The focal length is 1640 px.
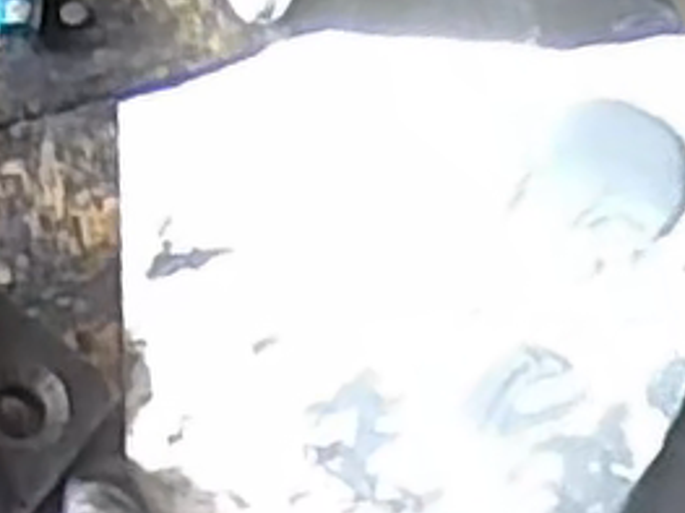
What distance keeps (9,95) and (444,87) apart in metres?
0.114

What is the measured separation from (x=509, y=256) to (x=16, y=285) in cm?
12.2

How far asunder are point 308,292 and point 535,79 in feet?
0.281

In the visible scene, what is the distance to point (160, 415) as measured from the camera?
38.3 cm

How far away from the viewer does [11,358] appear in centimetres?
37.2

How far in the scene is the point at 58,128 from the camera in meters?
0.425

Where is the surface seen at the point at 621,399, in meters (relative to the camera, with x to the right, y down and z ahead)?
(0.065, 0.034, 0.396)

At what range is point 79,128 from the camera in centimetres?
42.6

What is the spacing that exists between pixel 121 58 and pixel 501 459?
0.147m

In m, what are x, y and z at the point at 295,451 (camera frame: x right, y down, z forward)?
(-0.011, 0.045, 0.382)

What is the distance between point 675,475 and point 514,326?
0.050 metres

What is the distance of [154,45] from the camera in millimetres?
439

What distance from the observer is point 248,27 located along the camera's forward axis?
44.3 cm

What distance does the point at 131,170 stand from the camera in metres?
0.409

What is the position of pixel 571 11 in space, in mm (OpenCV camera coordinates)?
(62, -67, 460)

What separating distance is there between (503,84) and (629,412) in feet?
0.303

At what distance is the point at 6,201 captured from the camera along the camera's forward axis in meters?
0.414

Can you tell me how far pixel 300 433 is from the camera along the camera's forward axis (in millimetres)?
384
